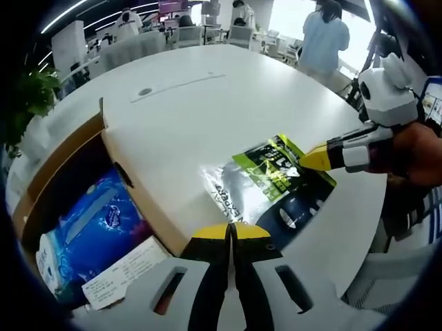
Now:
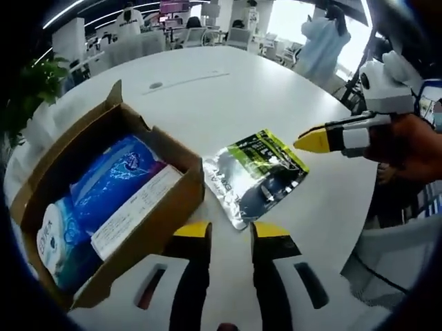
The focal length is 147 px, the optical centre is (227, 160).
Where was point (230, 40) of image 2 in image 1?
[231, 38]
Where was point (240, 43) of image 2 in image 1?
[242, 41]
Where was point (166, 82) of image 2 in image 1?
[158, 87]
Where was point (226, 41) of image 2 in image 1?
[228, 39]
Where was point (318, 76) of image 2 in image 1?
[323, 74]
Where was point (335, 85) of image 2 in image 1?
[340, 84]
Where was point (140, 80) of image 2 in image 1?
[133, 85]
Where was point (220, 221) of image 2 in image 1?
hidden
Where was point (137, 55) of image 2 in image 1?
[136, 56]
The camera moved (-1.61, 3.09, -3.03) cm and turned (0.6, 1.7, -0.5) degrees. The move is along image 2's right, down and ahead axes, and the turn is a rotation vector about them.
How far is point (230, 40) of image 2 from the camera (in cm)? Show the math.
Same point in image 1: (231, 38)
Lens distortion: too large to triangulate
Depth ~ 212.9 cm
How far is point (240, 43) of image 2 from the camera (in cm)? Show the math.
Same point in image 1: (242, 41)
Lens distortion: too large to triangulate
Depth ~ 218.4 cm
